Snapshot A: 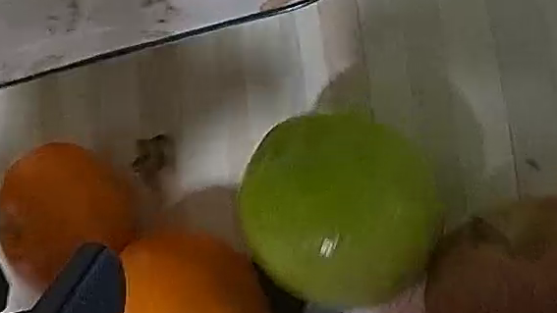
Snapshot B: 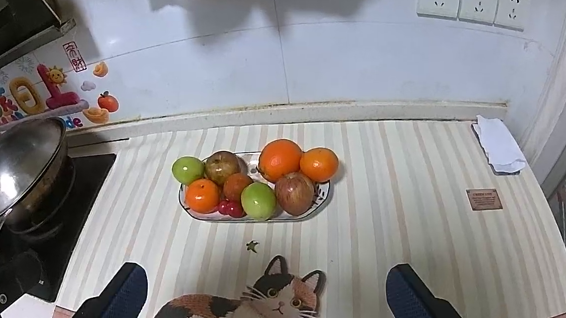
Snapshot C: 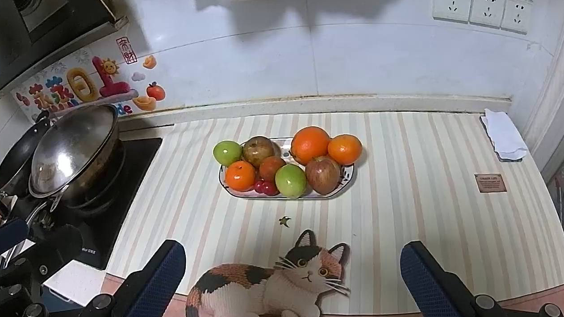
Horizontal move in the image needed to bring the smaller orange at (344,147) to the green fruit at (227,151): left.
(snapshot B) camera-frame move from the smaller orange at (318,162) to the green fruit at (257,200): 9.9 cm to the left, 6.0 cm down and 2.3 cm back
